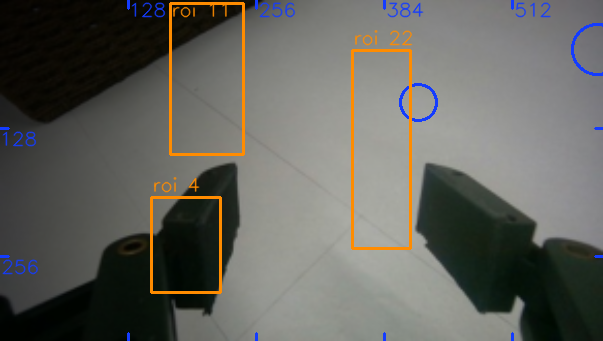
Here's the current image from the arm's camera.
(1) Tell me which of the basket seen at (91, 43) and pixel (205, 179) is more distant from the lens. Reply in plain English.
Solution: Of the basket seen at (91, 43) and pixel (205, 179), the more distant from the viewpoint is the basket seen at (91, 43).
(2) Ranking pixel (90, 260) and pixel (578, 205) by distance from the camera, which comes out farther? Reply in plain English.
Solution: Of pixel (90, 260) and pixel (578, 205), the one with the larger depth is pixel (90, 260).
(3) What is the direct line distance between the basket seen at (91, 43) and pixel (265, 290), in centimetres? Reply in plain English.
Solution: distance from the basket seen at (91, 43) to pixel (265, 290) is roughly 28 centimeters
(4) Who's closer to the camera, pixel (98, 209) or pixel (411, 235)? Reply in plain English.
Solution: Between pixel (98, 209) and pixel (411, 235), the one that comes first in depth is pixel (411, 235).
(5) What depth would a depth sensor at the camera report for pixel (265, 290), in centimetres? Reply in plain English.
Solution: Measured from the camera, pixel (265, 290) is 16 centimeters away.
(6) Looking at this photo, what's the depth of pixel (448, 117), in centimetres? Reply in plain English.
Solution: From the viewpoint of this photo, pixel (448, 117) is 21 centimeters away.
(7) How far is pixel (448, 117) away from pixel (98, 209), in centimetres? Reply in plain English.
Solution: The Euclidean distance from pixel (448, 117) to pixel (98, 209) measures 25 centimeters.
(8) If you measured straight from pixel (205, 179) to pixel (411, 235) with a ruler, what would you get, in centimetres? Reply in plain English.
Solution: The estimated distance from pixel (411, 235) to pixel (205, 179) is 12 centimeters.
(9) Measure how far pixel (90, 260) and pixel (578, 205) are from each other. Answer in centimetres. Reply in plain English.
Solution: The estimated distance from pixel (578, 205) to pixel (90, 260) is 27 centimeters.
